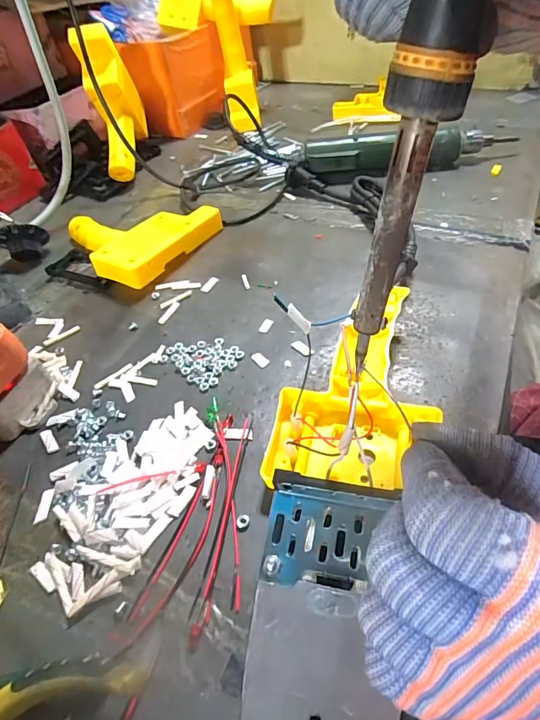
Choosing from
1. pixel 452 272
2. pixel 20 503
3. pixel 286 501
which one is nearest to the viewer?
pixel 286 501

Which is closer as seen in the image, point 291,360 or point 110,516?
point 110,516

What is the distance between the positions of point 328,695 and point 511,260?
0.356 metres

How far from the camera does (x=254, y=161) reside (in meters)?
0.538

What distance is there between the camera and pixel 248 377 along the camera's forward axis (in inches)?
12.44

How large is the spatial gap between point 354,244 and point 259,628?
0.329 metres

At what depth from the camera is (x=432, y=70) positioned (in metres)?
0.113

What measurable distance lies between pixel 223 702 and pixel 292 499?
94 mm

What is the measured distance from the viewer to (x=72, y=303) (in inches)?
15.87

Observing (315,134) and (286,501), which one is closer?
(286,501)

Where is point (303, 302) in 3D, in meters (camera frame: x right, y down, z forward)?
(0.030, -0.050, 0.363)

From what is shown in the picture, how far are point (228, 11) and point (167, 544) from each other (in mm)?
670

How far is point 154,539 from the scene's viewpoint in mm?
247

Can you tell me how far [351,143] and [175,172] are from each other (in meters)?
0.243

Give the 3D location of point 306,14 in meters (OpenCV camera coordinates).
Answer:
(0.060, -0.568, 0.672)

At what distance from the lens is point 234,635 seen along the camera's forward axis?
21.3 centimetres

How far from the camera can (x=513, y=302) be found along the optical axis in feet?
1.086

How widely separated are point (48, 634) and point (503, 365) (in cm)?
32.1

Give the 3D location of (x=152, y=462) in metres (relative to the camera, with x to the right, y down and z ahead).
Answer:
(-0.075, 0.065, 0.276)

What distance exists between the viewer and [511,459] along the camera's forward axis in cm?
14.4

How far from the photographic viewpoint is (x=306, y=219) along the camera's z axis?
0.450 meters

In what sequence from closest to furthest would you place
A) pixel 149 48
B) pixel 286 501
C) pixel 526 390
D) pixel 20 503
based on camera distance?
pixel 286 501
pixel 20 503
pixel 526 390
pixel 149 48

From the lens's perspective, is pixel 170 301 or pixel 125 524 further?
pixel 170 301
